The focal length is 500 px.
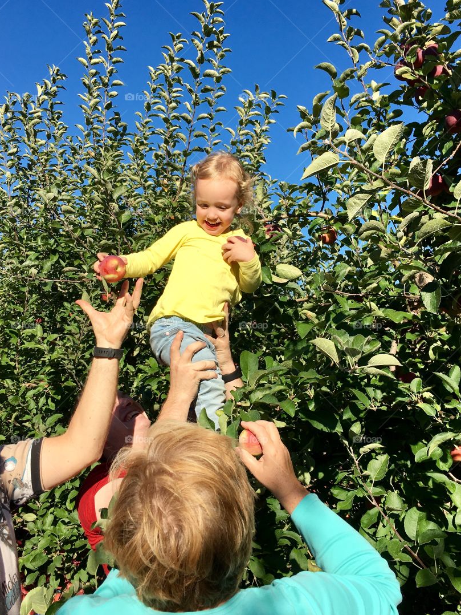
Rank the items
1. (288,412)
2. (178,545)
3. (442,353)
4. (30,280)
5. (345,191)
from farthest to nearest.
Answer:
(30,280)
(345,191)
(442,353)
(288,412)
(178,545)

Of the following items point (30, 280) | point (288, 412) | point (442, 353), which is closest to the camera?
point (288, 412)

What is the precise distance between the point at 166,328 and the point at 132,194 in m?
1.24

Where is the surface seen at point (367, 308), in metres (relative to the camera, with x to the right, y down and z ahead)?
(0.45, 0.00, 1.64)

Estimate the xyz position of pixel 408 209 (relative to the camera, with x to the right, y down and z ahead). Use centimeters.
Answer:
(53, -29, 146)

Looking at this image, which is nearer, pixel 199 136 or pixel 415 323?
pixel 415 323

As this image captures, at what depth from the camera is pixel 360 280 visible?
74.3 inches

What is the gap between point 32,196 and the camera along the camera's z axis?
349 centimetres

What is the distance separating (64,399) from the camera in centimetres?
273

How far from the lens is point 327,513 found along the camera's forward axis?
1001 mm

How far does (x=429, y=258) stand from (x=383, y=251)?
0.56ft

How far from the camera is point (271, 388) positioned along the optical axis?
55.2 inches

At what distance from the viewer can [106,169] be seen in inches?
99.5

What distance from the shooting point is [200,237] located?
7.51ft

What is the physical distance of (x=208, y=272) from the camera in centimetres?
216

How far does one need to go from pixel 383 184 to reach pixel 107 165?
1.47 metres

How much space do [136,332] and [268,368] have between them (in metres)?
1.42

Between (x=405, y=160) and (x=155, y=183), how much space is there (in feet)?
5.19

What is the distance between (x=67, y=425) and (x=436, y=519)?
2.01 m

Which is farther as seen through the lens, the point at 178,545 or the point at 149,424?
the point at 149,424

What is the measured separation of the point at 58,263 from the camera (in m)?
2.98

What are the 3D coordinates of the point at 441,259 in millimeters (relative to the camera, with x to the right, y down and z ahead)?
(654, -149, 1526)

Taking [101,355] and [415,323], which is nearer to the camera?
[101,355]
